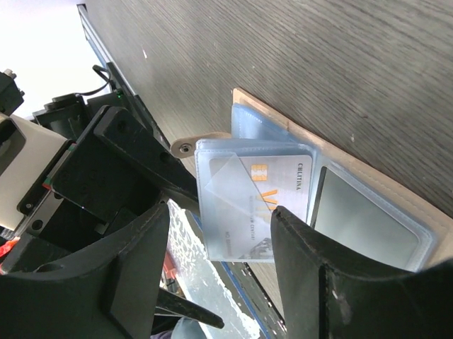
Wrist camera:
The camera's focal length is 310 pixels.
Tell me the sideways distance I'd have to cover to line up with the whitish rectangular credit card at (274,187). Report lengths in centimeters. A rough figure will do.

3 cm right.

